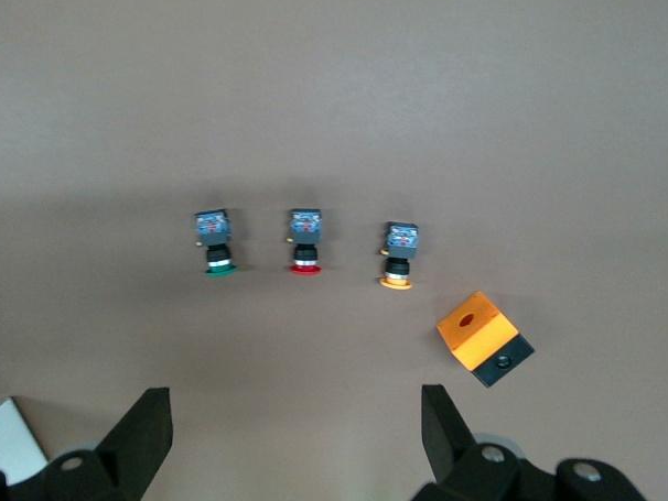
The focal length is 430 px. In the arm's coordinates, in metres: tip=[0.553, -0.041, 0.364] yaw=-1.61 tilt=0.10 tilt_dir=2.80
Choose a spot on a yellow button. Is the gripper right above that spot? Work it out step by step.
Yellow button: at (399, 254)
Where the gripper would land: (321, 226)
Offset right in the image ≈ 0.092 m
Offset up in the image ≈ -0.034 m
Image right, in the arm's axes = (cos(yaw), sin(yaw)) = (cos(-1.61), sin(-1.61)) = (-0.039, -0.999)
Image up, in the arm's axes = (-sin(yaw), cos(yaw)) = (0.999, -0.039)
Move = offset right · image right + offset up · image up = 0.092 · (-0.039, -0.999) + (-0.034) · (0.999, -0.039) = (-0.038, -0.091) m
New position = tip + move = (0.553, -0.041) + (-0.038, -0.091) = (0.515, -0.132) m
Distance to move = √((-0.038)² + (-0.091)²) = 0.099 m
Lined up (within 0.02 m)? 0.099 ≥ 0.02, so no
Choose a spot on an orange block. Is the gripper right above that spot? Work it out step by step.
Orange block: at (484, 339)
Where the gripper would land: (321, 226)
Offset right in the image ≈ 0.184 m
Offset up in the image ≈ -0.123 m
Image right, in the arm's axes = (cos(yaw), sin(yaw)) = (cos(-1.61), sin(-1.61)) = (-0.039, -0.999)
Image up, in the arm's axes = (-sin(yaw), cos(yaw)) = (0.999, -0.039)
Move = offset right · image right + offset up · image up = 0.184 · (-0.039, -0.999) + (-0.123) · (0.999, -0.039) = (-0.130, -0.179) m
New position = tip + move = (0.553, -0.041) + (-0.130, -0.179) = (0.423, -0.220) m
Distance to move = √((-0.130)² + (-0.179)²) = 0.221 m
Lined up (within 0.02 m)? 0.221 ≥ 0.02, so no
